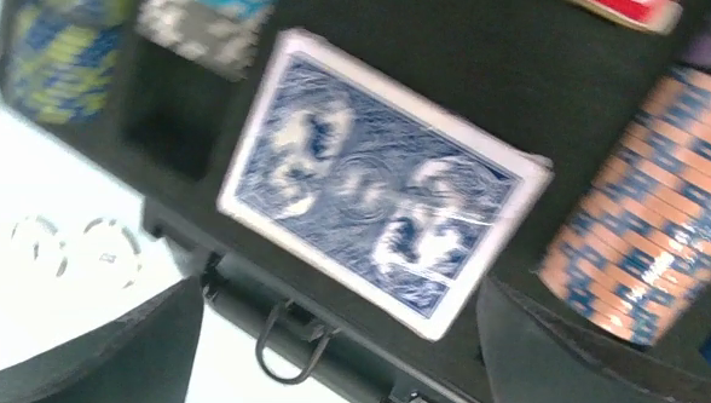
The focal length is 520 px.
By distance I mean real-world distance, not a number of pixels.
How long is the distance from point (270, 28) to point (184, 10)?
27 millimetres

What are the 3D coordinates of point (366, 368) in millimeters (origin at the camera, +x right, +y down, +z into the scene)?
(5, 73, 224)

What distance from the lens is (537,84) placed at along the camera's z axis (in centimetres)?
15.1

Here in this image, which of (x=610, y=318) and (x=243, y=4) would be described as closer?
(x=610, y=318)

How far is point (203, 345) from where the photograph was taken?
0.27 meters

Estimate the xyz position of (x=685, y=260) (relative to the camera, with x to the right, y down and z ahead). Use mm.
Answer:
(84, 15, 134)

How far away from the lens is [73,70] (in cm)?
18.9

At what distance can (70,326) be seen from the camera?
0.30m

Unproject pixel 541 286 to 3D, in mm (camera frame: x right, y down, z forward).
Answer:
(58, 26, 162)

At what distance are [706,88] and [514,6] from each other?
0.175ft

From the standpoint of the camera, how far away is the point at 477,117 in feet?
0.52

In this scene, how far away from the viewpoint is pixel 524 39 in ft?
0.49

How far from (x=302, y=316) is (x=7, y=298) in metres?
0.21

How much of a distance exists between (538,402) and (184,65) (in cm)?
17.0

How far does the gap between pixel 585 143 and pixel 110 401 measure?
13.5cm

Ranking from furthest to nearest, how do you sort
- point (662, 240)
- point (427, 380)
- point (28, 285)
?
1. point (28, 285)
2. point (427, 380)
3. point (662, 240)

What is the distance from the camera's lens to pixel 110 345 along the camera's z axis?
0.09 m

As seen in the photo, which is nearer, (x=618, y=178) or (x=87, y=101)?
(x=618, y=178)

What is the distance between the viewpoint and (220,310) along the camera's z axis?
24.0 cm

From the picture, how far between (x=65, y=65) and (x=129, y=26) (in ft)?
0.09

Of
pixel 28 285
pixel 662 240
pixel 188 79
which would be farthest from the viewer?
pixel 28 285

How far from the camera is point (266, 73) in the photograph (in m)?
0.17

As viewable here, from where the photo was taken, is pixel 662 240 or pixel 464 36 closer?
pixel 662 240
